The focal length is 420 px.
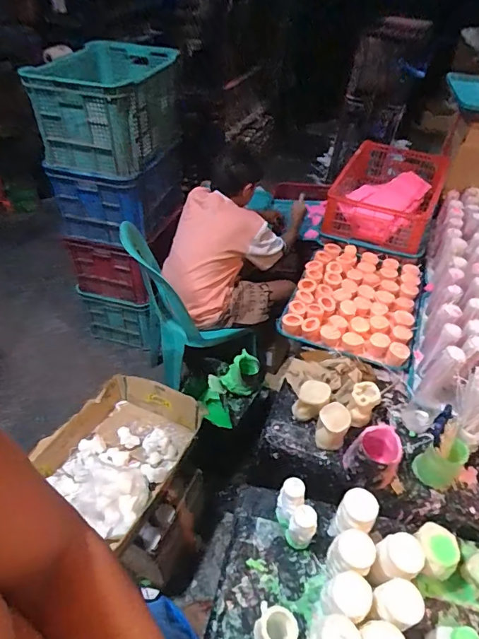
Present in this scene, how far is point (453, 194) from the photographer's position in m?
1.369

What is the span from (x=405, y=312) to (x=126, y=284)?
1.058m

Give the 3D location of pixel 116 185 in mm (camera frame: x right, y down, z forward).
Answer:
(-404, -439, 1382)

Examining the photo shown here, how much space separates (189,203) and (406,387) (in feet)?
2.970

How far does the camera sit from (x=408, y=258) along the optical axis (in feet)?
4.200

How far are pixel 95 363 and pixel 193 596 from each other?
1.012m

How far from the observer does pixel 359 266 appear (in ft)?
4.125

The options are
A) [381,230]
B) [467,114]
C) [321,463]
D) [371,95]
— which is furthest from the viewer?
[371,95]

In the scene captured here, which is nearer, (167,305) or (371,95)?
(167,305)

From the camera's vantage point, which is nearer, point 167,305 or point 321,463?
point 321,463

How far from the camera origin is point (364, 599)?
616 millimetres

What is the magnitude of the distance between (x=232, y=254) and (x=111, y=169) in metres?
0.469

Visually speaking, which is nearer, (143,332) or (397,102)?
(143,332)

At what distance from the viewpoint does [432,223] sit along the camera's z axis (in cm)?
145.8

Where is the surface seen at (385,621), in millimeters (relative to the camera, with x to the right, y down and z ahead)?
(208, 430, 601)

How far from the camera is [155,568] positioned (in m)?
1.087

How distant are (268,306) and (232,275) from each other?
184mm

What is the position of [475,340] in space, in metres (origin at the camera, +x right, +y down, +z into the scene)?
(0.504, 0.044, 0.899)

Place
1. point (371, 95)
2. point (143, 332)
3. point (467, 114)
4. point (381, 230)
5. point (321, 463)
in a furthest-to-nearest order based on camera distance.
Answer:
point (371, 95), point (143, 332), point (467, 114), point (381, 230), point (321, 463)

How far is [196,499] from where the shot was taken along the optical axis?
130.8cm

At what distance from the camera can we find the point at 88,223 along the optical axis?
1.495 m

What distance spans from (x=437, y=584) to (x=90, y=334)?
1607mm

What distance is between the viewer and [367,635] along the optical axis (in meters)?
0.601
